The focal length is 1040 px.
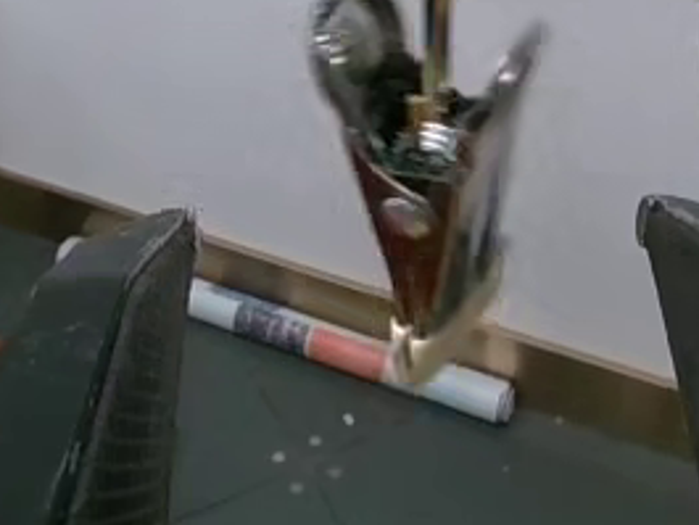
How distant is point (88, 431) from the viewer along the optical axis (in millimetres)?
69

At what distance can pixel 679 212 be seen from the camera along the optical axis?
0.10 m

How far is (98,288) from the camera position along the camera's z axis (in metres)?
0.08

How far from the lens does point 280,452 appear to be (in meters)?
1.17

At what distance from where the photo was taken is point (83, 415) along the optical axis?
0.228ft
